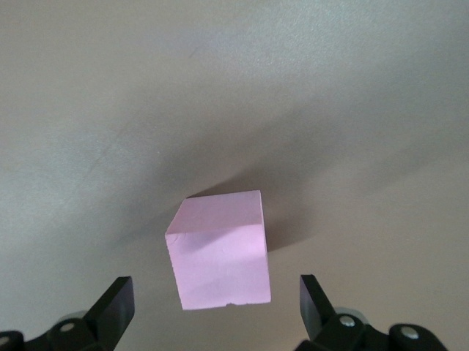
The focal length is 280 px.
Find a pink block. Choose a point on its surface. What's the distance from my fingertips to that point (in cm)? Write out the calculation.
Where the fingertips would meet: at (217, 279), depth ≈ 16.4 cm
Pink block: at (215, 234), depth ≈ 18.2 cm
Ahead = object depth − fingertip depth = 18.2 − 16.4 = 1.8 cm
Right of the fingertips ≈ -0.2 cm
Down from the fingertips ≈ -2.3 cm
Straight-line distance = √(ahead² + right² + down²) = √(1.8² + (-0.2)² + (-2.3)²) = 2.9 cm
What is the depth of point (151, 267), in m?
0.259
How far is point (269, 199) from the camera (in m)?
0.232
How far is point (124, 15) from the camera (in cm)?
19.1
